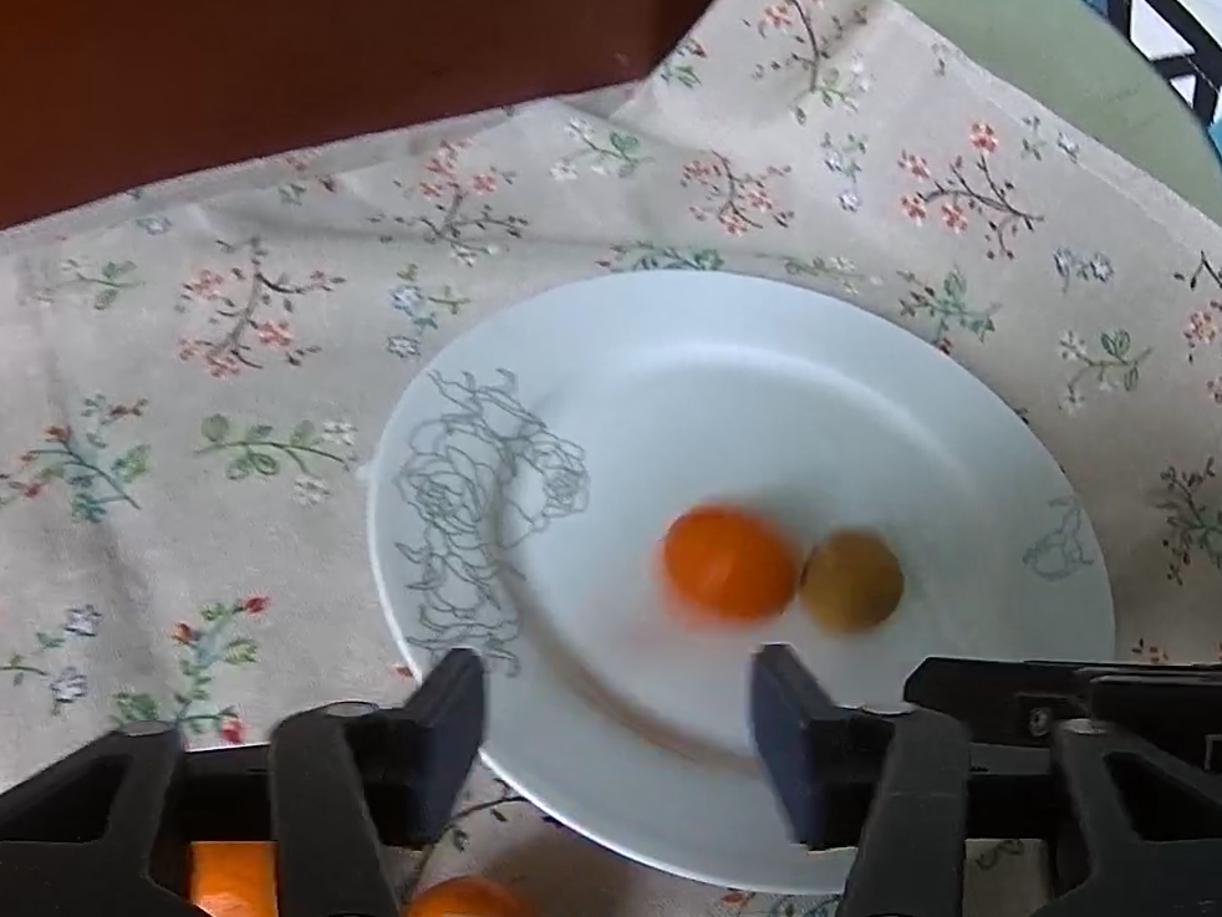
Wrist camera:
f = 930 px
Operator: Would someone who claims the flowered cloth at <36, 492> lies left of the image centre be mistaken?
Robot: no
Operator: If this photo were cut into a left photo and a right photo, which one, right or left, would the flowered cloth at <36, 492> mostly be missing from?
Robot: right
